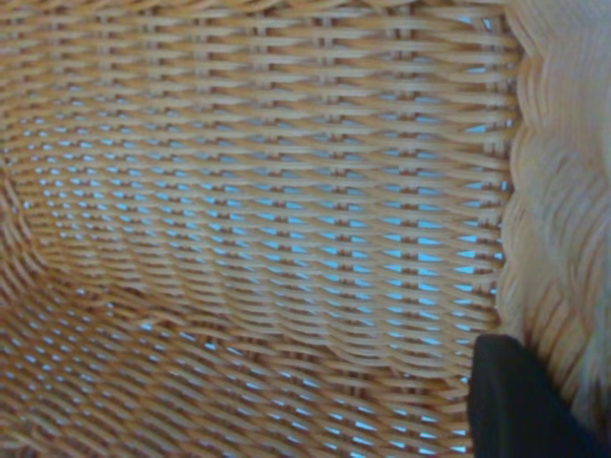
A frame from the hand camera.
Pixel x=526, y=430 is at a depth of 8.6 centimetres.
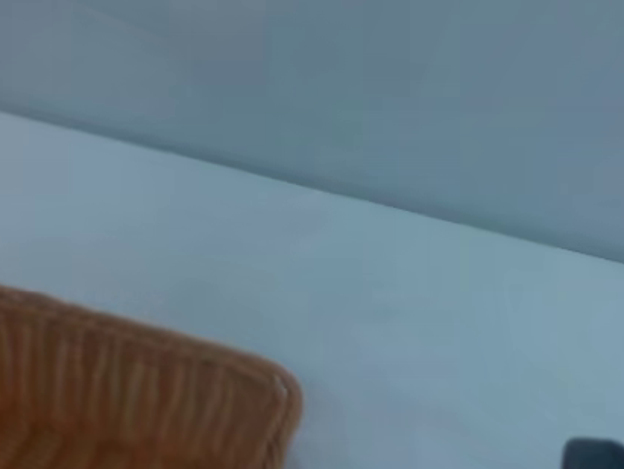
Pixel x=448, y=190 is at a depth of 76.8 centimetres.
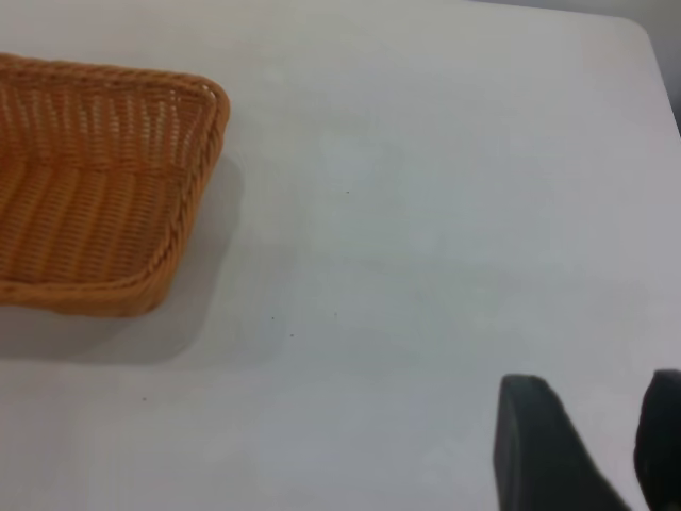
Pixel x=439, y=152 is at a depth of 57.9 centimetres.
